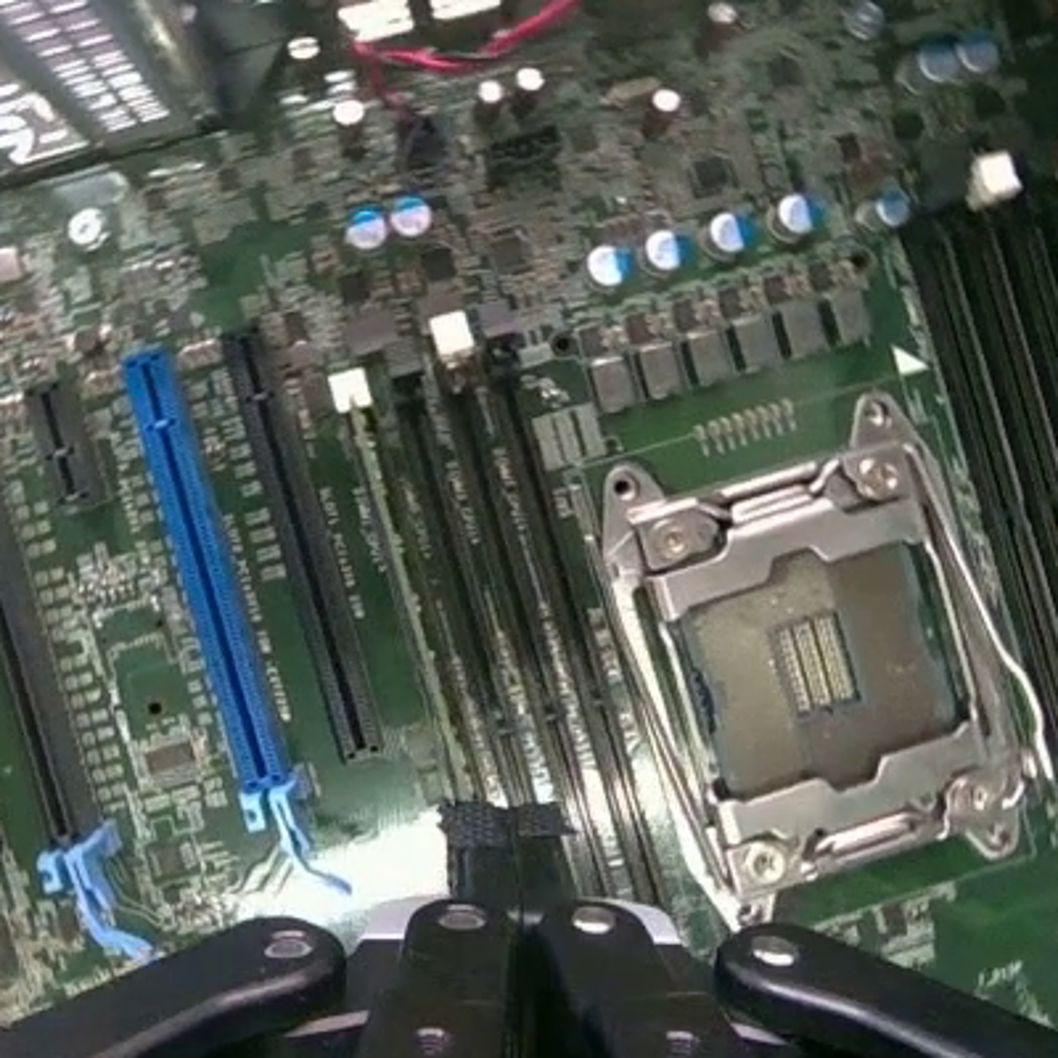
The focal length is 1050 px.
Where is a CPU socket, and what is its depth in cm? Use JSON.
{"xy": [821, 670], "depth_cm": 22.1}
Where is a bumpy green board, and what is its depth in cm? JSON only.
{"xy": [228, 220], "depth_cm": 21.9}
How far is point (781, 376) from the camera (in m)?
0.22
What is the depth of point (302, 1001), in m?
0.09
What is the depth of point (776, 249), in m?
0.22
